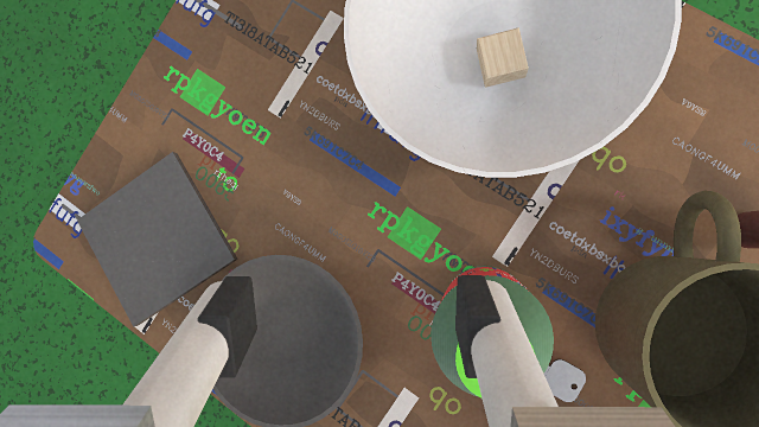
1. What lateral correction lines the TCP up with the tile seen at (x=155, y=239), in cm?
Maybe 16.7 cm left.
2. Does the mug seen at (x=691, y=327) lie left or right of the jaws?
Easy: right.
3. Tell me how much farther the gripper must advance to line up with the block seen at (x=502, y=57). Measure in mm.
Looks like 222 mm.
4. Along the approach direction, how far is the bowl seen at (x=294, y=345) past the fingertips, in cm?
Roughly 19.1 cm ahead of the tips.
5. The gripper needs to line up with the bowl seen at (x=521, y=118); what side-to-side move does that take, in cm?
9.5 cm right.
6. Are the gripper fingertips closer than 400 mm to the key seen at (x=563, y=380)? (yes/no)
Yes
